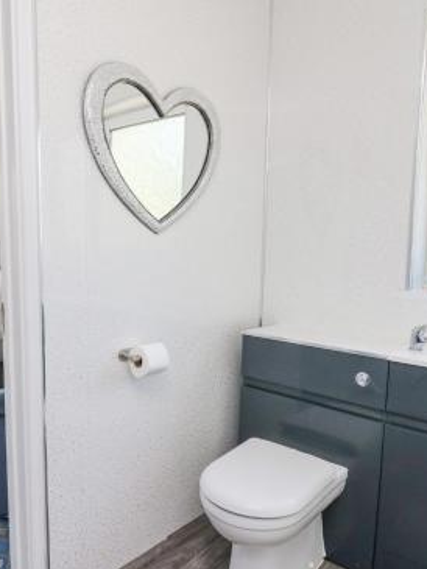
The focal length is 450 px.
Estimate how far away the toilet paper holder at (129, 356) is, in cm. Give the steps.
Edges: (117, 352), (143, 361)
Real size ≈ 9.0 cm
Size in pixels = sqrt((143 - 117)^2 + (361 - 352)^2) = 28 px
Depth = focal length * real size / size in pixels = 450 * 9.0 / 28 = 144.6 cm
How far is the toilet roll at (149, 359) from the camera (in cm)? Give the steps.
Edges: (128, 366), (169, 354)
Real size ≈ 13.8 cm
Size in pixels = sqrt((169 - 128)^2 + (366 - 354)^2) = 43 px
Depth = focal length * real size / size in pixels = 450 * 13.8 / 43 = 144.4 cm
